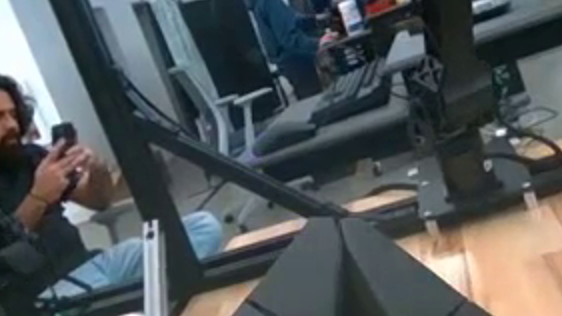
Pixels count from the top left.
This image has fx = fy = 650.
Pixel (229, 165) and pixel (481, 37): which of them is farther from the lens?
pixel (481, 37)
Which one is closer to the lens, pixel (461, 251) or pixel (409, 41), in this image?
pixel (461, 251)
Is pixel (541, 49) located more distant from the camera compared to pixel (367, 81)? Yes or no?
No
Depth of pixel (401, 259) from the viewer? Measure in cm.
8.7
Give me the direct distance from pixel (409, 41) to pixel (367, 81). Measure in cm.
11.1
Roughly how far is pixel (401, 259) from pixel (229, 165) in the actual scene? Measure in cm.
68.5
